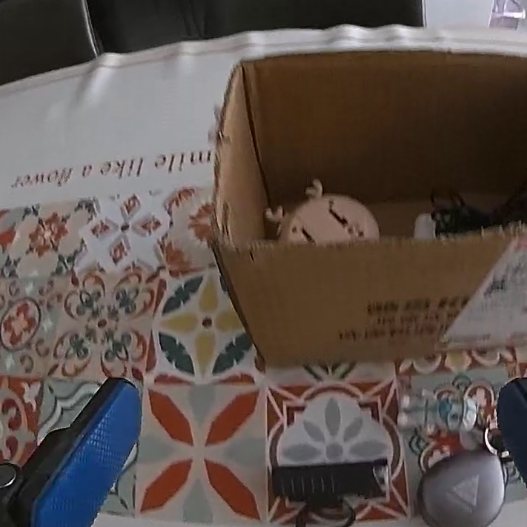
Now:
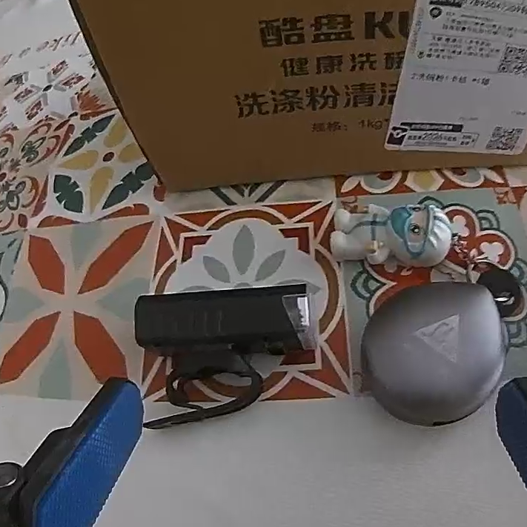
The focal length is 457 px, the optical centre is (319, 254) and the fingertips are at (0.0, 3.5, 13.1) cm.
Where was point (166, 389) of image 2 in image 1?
[290, 518]
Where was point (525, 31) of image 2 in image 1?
out of view
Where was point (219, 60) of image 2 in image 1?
[334, 318]
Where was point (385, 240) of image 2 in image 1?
[433, 421]
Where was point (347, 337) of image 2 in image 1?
[406, 480]
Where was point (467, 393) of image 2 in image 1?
[482, 520]
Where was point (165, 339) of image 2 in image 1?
[297, 496]
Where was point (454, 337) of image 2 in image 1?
[475, 489]
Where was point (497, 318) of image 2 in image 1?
[502, 474]
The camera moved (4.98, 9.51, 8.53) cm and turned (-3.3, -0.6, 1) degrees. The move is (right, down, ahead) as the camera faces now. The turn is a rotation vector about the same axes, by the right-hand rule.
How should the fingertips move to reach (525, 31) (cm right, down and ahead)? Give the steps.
Match in image 1: out of view, so can't triangulate
Estimated depth ≈ 15.2 cm
Right of the camera ≈ 8.2 cm
Down from the camera ≈ -8.9 cm
Offset = (right, down, depth) - fingertips = (8.2, -8.9, 15.2) - (0.0, 3.5, 13.1) = (8.2, -12.4, 2.1) cm
Between the fingers? no
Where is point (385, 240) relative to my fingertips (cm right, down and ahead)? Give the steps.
Match in image 1: (433, 421)
Lens distortion: too large to triangulate
Estimated depth ≈ 19.0 cm
Right of the camera = (x - centre x) * depth / focal length = (385 - 319) * 19.0 / 457 = 2.7 cm
Down from the camera = (y - centre y) * depth / focal length = (240 - 254) * 19.0 / 457 = -0.6 cm
Offset = (right, down, depth) - fingertips = (2.7, -0.6, 19.0) - (0.0, 3.5, 13.1) = (2.7, -4.1, 5.9) cm
Between the fingers? no
